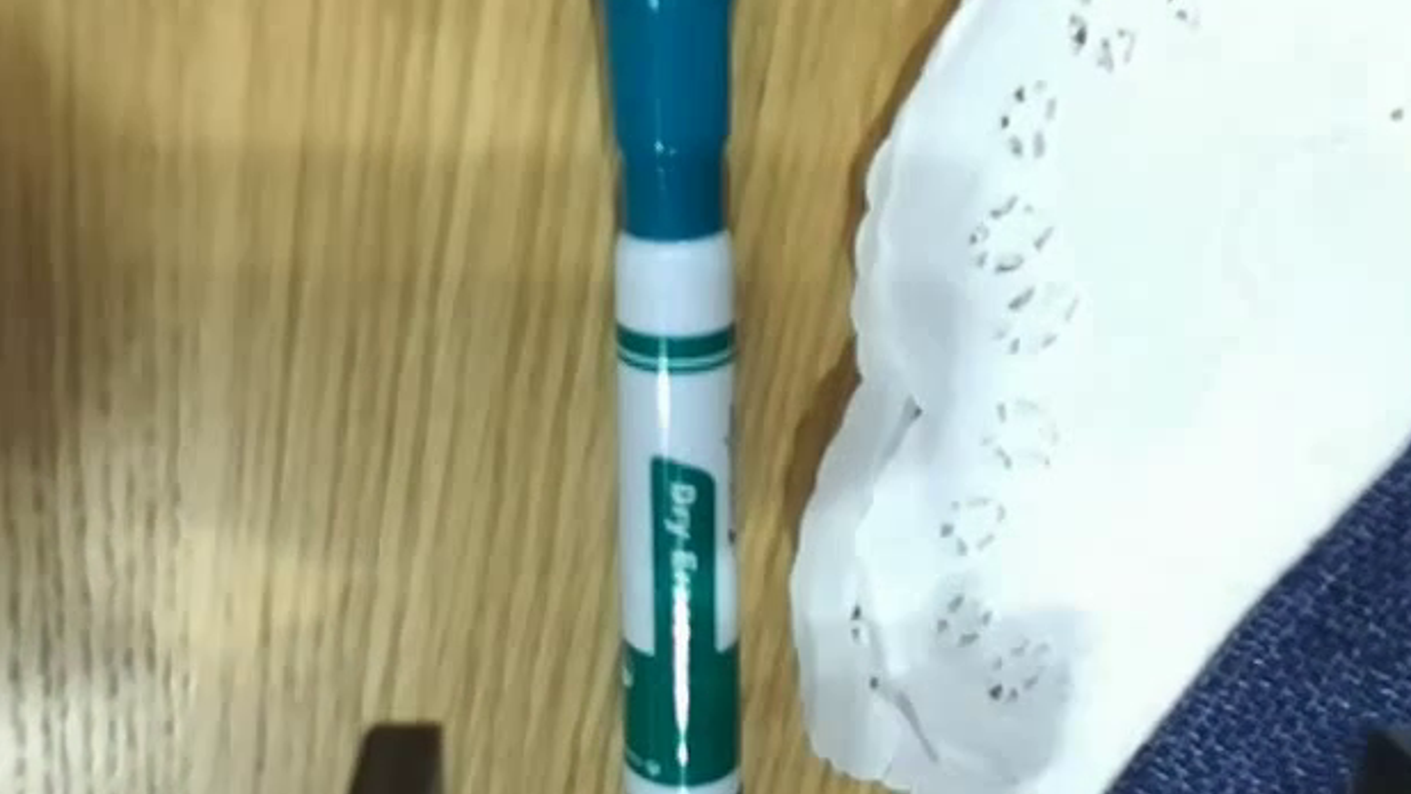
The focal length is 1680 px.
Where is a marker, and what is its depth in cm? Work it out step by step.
Location: (675, 454)
Edges: (617, 389), (734, 388)
Size in pixels = √((734 − 617)² + (389 − 388)²) = 117 px
Real size ≈ 1.6 cm
Distance from the camera = focal length × real size ÷ size in pixels = 1680 × 1.6 ÷ 117 = 23.0 cm
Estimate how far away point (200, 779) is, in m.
0.259
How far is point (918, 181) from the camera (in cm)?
23.5
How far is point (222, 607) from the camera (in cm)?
24.6
